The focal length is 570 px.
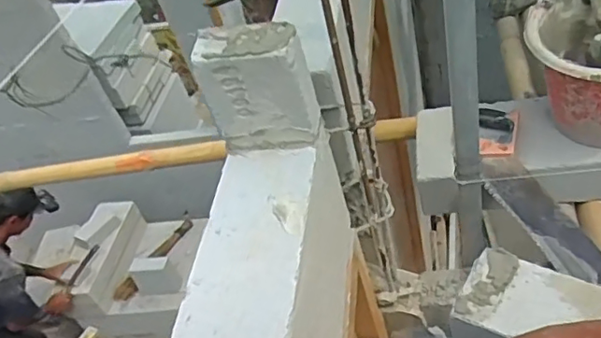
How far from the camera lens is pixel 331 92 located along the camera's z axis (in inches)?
29.71

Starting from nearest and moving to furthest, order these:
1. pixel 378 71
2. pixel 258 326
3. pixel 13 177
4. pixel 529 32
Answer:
pixel 258 326
pixel 529 32
pixel 13 177
pixel 378 71

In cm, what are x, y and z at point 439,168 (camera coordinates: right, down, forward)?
(24.7, -0.1, 97.4)

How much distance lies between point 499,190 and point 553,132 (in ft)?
0.658

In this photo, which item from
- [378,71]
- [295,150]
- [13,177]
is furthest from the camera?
[378,71]

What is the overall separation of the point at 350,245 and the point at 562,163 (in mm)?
410

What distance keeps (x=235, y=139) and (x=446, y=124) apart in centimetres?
49.8

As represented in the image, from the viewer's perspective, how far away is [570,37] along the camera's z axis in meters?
0.966

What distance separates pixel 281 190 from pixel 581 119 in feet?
1.895

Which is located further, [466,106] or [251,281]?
[466,106]

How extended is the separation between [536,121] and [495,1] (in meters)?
0.638

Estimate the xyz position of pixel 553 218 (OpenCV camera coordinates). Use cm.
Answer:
(37.9, 7.5, 79.6)

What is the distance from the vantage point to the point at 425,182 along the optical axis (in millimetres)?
993

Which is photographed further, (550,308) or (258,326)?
(550,308)

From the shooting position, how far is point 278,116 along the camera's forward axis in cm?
61.5

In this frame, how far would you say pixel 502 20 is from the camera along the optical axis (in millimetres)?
1473

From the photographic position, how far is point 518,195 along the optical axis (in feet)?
2.831

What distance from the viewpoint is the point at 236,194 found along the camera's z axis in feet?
1.997

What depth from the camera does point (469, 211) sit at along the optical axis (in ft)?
3.327

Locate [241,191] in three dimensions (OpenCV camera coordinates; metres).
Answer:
(-0.056, 0.024, 0.610)

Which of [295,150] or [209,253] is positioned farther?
[295,150]

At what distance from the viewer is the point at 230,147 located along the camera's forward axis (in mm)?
655

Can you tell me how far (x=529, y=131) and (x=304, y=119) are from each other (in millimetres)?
547
